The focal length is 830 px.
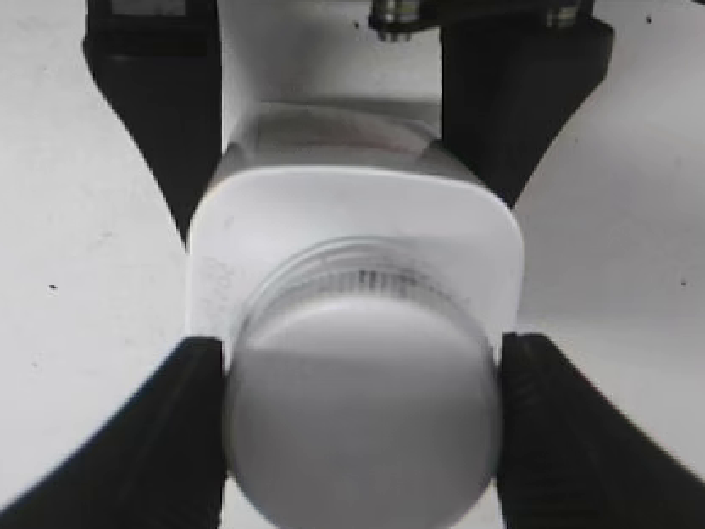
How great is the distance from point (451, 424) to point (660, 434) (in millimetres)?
161

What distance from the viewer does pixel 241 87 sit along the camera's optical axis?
22.5 centimetres

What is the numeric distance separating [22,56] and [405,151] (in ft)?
0.413

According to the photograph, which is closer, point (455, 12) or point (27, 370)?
point (455, 12)

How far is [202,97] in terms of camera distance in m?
0.149

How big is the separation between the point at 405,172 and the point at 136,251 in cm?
12.4

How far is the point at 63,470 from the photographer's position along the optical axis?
0.277 feet

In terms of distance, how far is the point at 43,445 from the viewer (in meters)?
0.253

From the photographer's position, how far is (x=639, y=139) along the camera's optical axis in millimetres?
228

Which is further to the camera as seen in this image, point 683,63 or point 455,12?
point 683,63

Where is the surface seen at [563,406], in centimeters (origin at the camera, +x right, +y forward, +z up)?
(2.4, 9.6, -1.6)

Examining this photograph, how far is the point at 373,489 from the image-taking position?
11.7 cm

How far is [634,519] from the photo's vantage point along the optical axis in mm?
75

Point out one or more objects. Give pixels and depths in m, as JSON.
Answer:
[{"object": "cap", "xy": [361, 445], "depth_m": 0.115}]

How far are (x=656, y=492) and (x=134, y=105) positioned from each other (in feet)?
0.350

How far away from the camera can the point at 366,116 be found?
19.2 centimetres

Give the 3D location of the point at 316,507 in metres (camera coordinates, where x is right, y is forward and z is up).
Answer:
(-0.005, 0.117, -0.034)

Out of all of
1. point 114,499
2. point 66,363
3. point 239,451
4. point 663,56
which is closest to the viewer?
point 114,499
